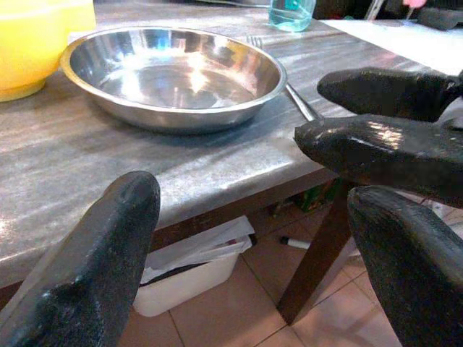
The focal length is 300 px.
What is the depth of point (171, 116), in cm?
17.4
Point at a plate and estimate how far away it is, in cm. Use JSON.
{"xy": [173, 76], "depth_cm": 25.9}
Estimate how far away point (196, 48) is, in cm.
27.3
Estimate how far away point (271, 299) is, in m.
0.886
